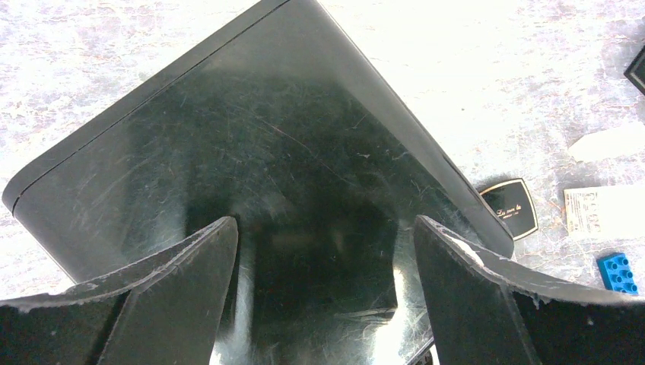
Distance of the blue brick from the gripper fingertips?
=> 43.0 cm
